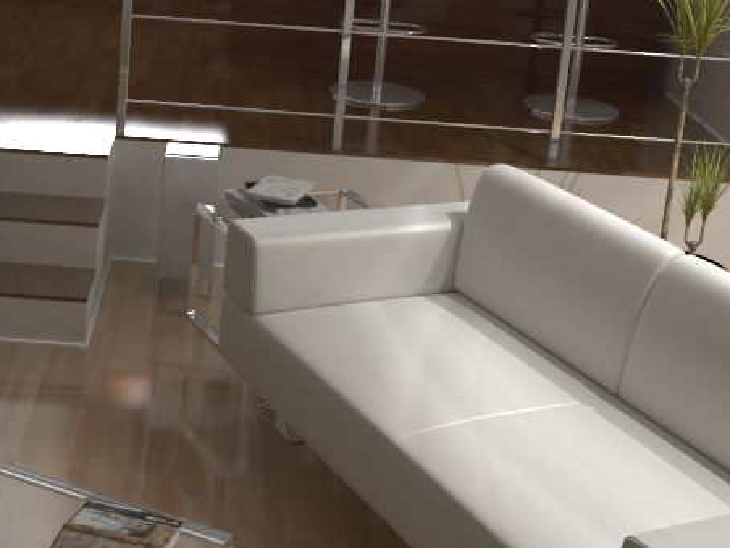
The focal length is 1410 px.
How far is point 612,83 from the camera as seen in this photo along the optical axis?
20.4 ft

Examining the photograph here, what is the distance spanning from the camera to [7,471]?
10.0 feet

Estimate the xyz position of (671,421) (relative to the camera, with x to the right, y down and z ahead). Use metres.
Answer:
(0.66, 0.31, 3.23)

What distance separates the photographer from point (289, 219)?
3771 millimetres

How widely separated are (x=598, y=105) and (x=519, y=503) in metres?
3.25

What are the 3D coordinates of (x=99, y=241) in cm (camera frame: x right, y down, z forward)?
(-85, -10, 451)

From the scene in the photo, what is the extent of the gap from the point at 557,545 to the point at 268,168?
2416 mm

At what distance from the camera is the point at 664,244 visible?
3.37 metres

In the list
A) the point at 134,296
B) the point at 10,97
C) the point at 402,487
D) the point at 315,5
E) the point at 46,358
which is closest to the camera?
the point at 402,487

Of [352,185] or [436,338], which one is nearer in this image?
[436,338]

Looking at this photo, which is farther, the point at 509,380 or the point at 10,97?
the point at 10,97

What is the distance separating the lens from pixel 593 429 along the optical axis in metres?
3.21

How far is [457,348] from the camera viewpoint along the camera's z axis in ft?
11.6

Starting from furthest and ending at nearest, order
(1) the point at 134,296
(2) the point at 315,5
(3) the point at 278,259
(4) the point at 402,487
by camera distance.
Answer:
(2) the point at 315,5
(1) the point at 134,296
(3) the point at 278,259
(4) the point at 402,487

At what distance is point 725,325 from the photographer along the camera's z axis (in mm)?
3132

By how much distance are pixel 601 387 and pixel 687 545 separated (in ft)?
3.35

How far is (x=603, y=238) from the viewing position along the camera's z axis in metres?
3.48

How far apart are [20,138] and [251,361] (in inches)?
58.6

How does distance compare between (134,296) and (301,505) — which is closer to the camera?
(301,505)

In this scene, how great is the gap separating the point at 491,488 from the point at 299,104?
2818 millimetres

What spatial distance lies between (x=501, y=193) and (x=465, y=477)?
1.05 m

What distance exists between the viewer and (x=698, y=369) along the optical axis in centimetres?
317

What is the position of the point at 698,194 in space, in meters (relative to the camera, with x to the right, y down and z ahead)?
(1.01, -0.25, 4.40)
